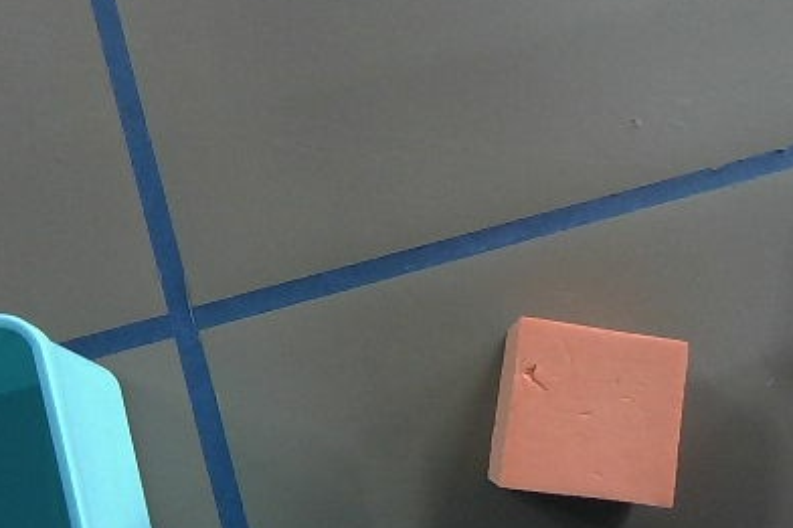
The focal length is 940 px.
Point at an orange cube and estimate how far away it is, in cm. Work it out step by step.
Position in the image: (589, 401)
Edges: (499, 400), (679, 422)
Span in the image = sqrt((679 - 499)^2 + (422 - 400)^2) = 181 px
Real span: about 6.5 cm
Depth = focal length * real span / span in the image = 940 * 6.5 / 181 = 33.8 cm
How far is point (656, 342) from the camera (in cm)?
34.2
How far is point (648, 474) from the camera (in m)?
0.334
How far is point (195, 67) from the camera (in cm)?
40.0
